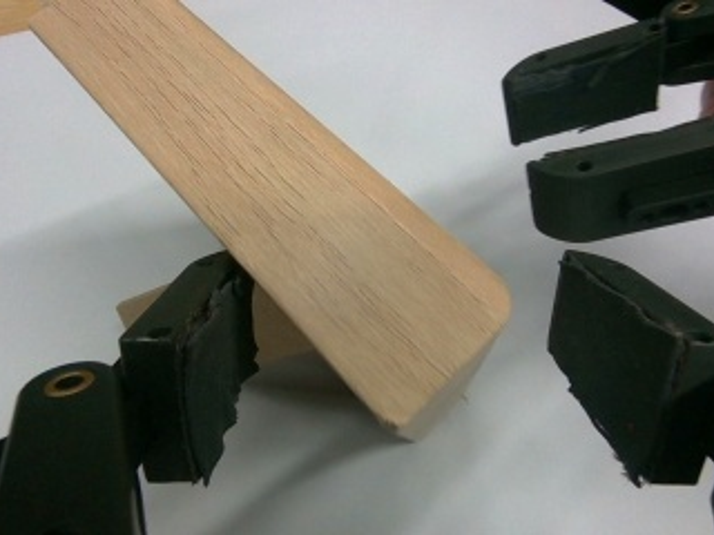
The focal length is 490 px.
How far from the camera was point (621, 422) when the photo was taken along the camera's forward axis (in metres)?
0.080

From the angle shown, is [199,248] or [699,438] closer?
[699,438]

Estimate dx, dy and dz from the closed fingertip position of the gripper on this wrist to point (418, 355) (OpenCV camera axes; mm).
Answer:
(-1, 6, -38)

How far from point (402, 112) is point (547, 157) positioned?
0.638 feet

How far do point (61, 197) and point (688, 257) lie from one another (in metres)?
0.317

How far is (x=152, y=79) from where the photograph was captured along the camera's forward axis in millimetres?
106

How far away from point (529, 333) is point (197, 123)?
0.170 meters

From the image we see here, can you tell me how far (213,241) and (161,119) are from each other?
12.2 cm

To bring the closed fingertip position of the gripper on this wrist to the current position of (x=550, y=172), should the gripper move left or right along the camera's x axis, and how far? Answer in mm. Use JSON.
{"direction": "right", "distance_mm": 33}

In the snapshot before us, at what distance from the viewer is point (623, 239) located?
258mm

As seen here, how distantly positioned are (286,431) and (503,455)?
8.2 cm

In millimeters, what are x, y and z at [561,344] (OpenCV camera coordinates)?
(41, 16, 98)

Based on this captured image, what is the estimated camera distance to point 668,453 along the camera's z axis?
72 mm

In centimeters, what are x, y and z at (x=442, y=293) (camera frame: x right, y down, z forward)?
(1.4, 0.4, 7.9)

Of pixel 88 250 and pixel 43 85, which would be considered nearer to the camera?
pixel 88 250

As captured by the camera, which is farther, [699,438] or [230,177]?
[230,177]

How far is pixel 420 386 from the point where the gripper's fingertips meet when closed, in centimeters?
4.2

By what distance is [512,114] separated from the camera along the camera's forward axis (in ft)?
0.449

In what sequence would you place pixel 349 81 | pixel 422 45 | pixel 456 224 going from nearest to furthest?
pixel 456 224 < pixel 349 81 < pixel 422 45

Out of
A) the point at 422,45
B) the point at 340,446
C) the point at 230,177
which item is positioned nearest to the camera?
the point at 230,177

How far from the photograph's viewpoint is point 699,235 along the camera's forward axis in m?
0.269

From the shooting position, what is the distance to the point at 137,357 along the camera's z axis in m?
0.068

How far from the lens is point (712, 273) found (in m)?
0.254

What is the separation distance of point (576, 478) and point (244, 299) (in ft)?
0.511

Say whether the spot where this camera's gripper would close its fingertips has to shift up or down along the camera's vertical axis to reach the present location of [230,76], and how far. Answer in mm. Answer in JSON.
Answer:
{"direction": "up", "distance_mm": 49}

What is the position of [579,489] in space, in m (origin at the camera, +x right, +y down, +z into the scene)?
(0.083, 0.083, 0.179)

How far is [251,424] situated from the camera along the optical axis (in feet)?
0.574
